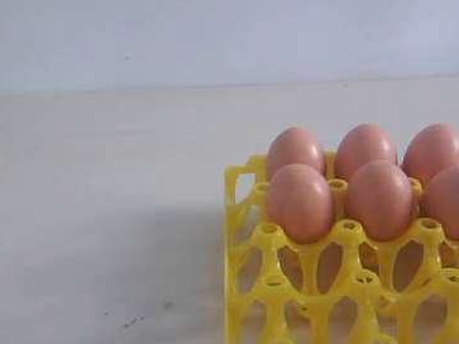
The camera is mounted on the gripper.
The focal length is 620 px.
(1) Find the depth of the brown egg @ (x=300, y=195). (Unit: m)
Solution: about 0.358 m
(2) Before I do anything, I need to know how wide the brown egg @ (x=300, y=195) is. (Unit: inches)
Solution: about 1.8 in
